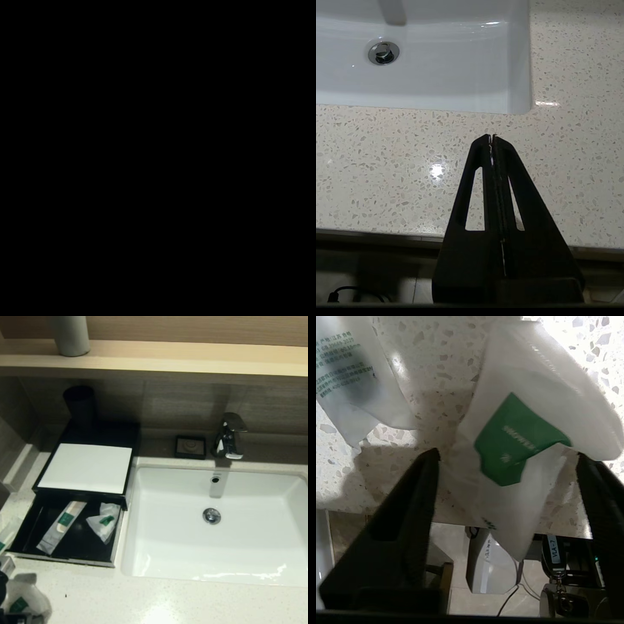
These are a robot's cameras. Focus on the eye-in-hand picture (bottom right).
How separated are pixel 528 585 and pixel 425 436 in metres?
1.264

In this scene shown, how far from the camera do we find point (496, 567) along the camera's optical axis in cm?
97.0

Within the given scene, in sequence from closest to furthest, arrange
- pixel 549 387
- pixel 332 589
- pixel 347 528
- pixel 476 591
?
pixel 332 589 → pixel 549 387 → pixel 347 528 → pixel 476 591

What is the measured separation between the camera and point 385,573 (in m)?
0.072

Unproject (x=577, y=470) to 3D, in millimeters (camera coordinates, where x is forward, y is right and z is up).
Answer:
(127, 50, 0)

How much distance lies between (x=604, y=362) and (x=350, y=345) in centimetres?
10.0

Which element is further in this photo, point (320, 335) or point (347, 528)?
point (347, 528)

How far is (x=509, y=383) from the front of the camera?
96 millimetres

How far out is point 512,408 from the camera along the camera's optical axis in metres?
0.097

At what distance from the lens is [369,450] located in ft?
0.444

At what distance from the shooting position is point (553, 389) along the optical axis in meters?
0.095

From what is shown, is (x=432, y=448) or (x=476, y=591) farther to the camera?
(x=476, y=591)

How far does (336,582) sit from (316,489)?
0.091m

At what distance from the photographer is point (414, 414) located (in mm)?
126

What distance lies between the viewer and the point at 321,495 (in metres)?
0.148

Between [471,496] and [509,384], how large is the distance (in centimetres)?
5.6

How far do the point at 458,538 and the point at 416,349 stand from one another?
1.184 m

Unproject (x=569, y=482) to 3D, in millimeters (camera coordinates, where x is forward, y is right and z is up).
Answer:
(135, 50, -6)

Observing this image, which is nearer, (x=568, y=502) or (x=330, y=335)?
(x=330, y=335)

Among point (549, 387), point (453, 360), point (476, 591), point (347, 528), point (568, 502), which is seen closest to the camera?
point (549, 387)

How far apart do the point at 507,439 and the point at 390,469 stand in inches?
2.61

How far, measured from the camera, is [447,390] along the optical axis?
4.75 inches

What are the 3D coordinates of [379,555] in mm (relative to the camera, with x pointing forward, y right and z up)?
(77, -25, -23)
